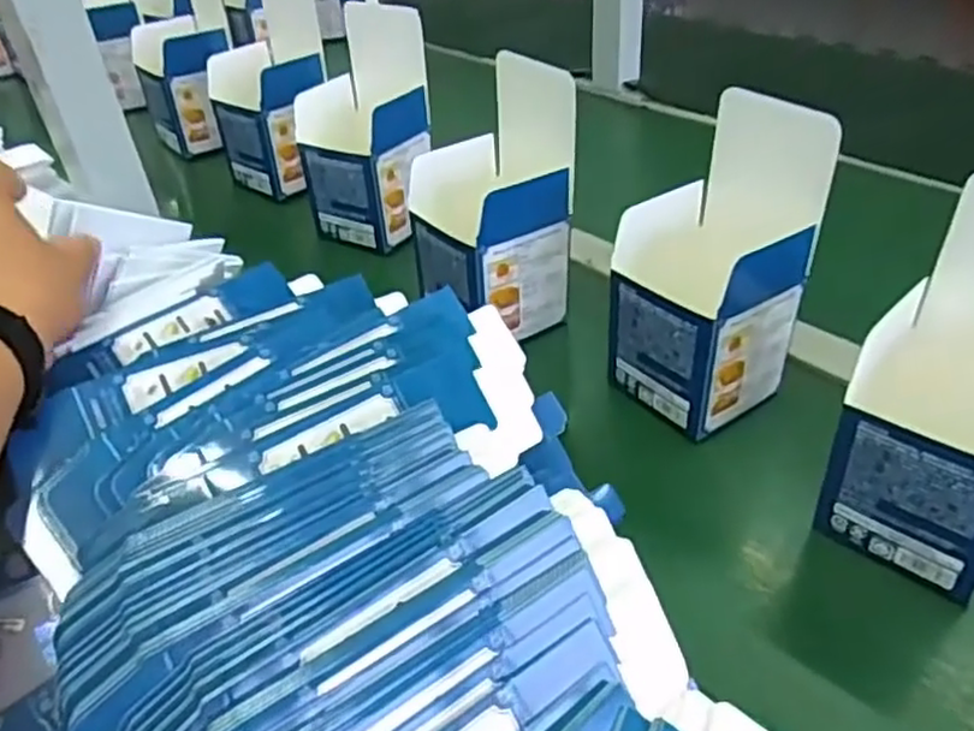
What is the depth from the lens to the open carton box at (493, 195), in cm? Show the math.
Opposite edges: (534, 59), (516, 339)
Real size across the line of sight ≈ 19.9 cm
Size in the image = √((534 − 516)² + (339 − 59)²) = 281 px
Focal length ≈ 800 px
Depth = focal length × real size / size in the image = 800 × 19.9 / 281 = 56.7 cm
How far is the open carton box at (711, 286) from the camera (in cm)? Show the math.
Opposite edges: (757, 92), (670, 423)
Real size across the line of sight ≈ 20.5 cm
Size in the image = √((757 − 670)² + (423 − 92)²) = 342 px
Depth = focal length × real size / size in the image = 800 × 20.5 / 342 = 48.0 cm
